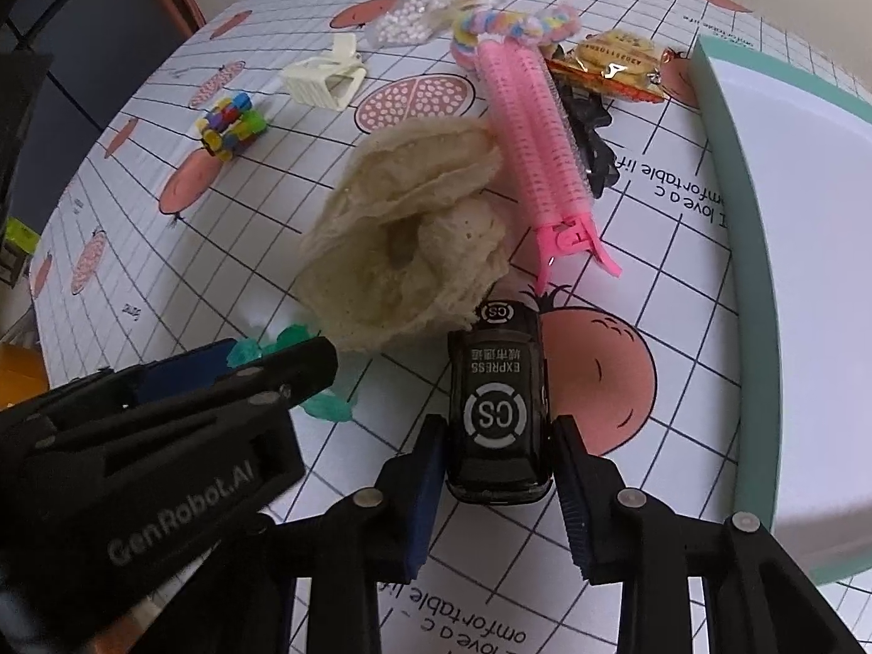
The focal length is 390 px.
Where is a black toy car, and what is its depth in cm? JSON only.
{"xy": [499, 418], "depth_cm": 10.5}
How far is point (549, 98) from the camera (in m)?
0.123
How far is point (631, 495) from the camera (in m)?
0.076
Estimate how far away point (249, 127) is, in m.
0.187
